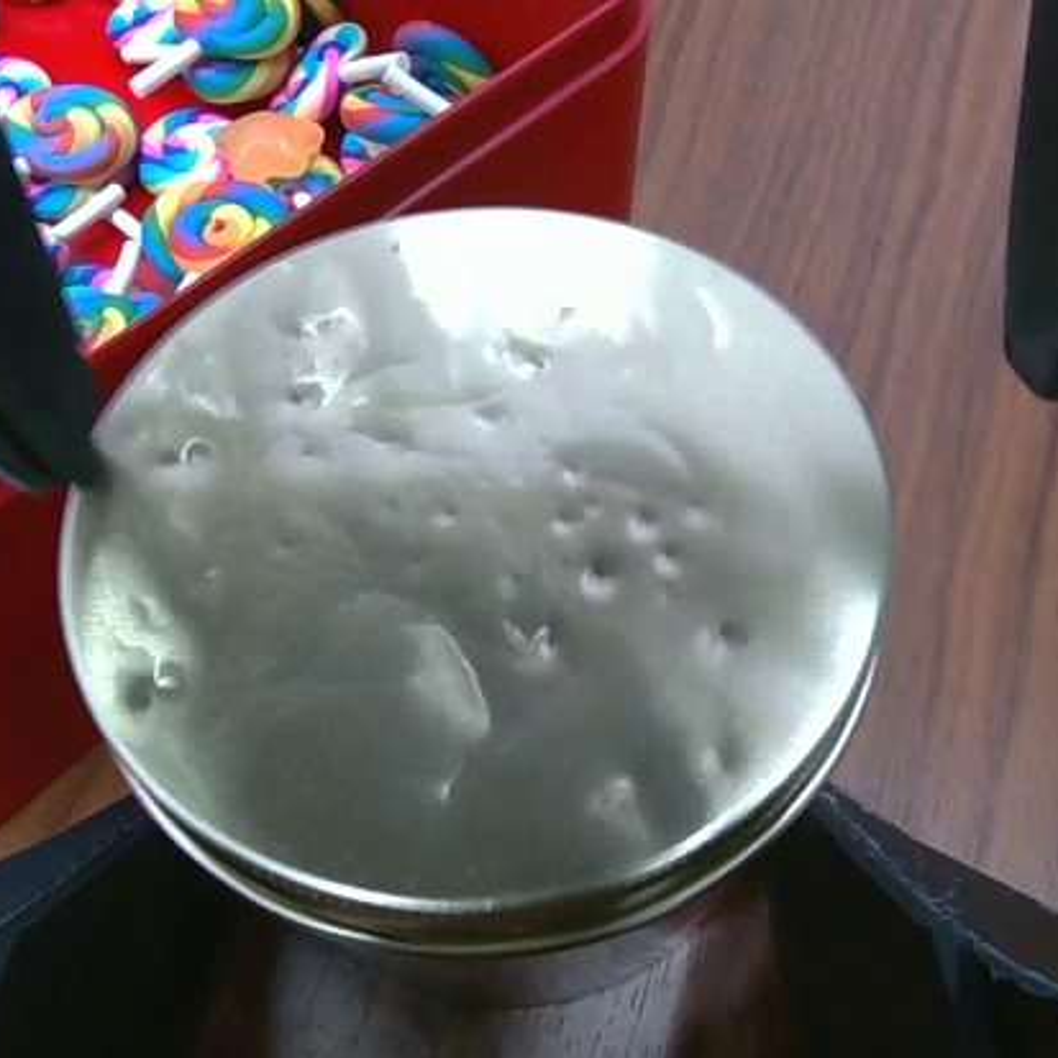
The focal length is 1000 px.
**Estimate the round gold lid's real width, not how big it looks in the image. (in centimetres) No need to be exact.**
Roughly 8 cm

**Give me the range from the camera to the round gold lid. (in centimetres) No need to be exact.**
Roughly 9 cm

